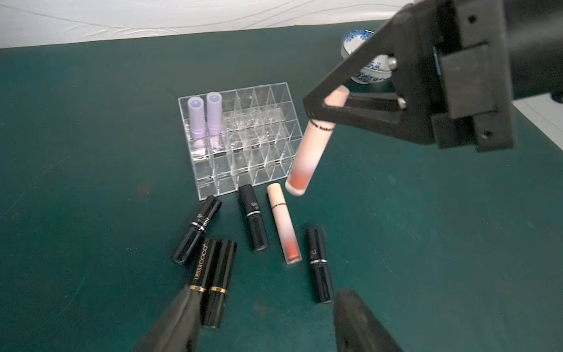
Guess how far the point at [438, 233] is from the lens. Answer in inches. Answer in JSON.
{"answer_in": 14.7}
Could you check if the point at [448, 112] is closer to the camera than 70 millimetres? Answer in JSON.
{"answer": false}
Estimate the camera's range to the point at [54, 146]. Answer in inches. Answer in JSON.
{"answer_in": 12.4}
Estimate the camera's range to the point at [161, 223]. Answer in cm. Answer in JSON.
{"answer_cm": 30.2}
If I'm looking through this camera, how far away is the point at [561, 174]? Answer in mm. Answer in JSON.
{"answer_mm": 483}
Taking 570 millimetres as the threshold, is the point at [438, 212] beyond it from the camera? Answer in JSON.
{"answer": false}
